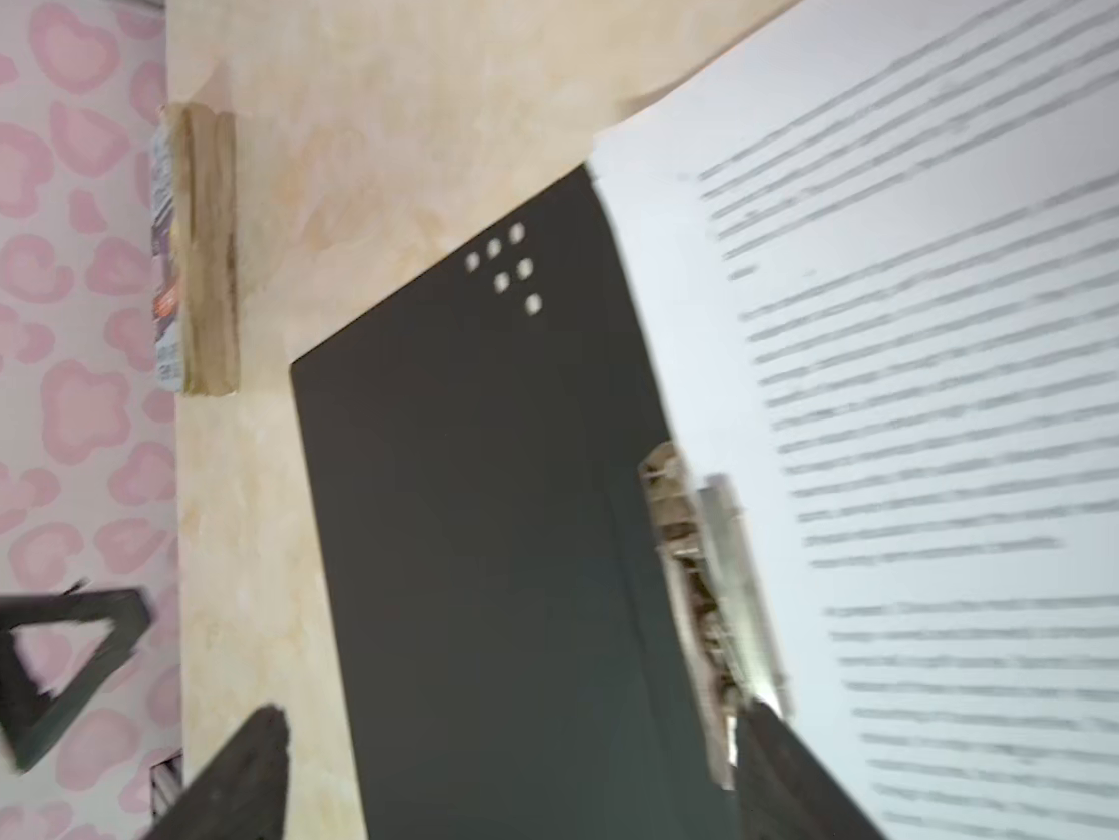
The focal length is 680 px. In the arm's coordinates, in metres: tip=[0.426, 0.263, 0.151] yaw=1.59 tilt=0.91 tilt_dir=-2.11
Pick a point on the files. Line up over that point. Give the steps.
Files: pixel (1112, 379)
Where the gripper would land: (866, 534)
Error right in the image ≈ 0.051 m
Error up in the image ≈ 0.043 m
Image right, in the arm's axes = (cos(yaw), sin(yaw)) = (cos(1.59), sin(1.59)) = (-0.019, 1.000)
Image up, in the arm's axes = (-sin(yaw), cos(yaw)) = (-1.000, -0.019)
Move = error right · image right + error up · image up = 0.051 · (-0.019, 1.000) + 0.043 · (-1.000, -0.019) = (-0.044, 0.050) m
Target = tip + move = (0.426, 0.263) + (-0.044, 0.050) = (0.382, 0.313) m
Length of the move = √((-0.044)² + 0.050²) = 0.067 m
Already lined up (within 0.02 m)? 0.067 ≥ 0.02, so no
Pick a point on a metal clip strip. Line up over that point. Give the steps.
Metal clip strip: pixel (706, 588)
Where the gripper would land: (866, 534)
Error right in the image ≈ -0.046 m
Error up in the image ≈ -0.025 m
Image right, in the arm's axes = (cos(yaw), sin(yaw)) = (cos(1.59), sin(1.59)) = (-0.019, 1.000)
Image up, in the arm's axes = (-sin(yaw), cos(yaw)) = (-1.000, -0.019)
Move = error right · image right + error up · image up = -0.046 · (-0.019, 1.000) + (-0.025) · (-1.000, -0.019) = (0.026, -0.046) m
Target = tip + move = (0.426, 0.263) + (0.026, -0.046) = (0.452, 0.217) m
Length of the move = √(0.026² + (-0.046)²) = 0.053 m
Already lined up (within 0.02 m)? 0.053 ≥ 0.02, so no
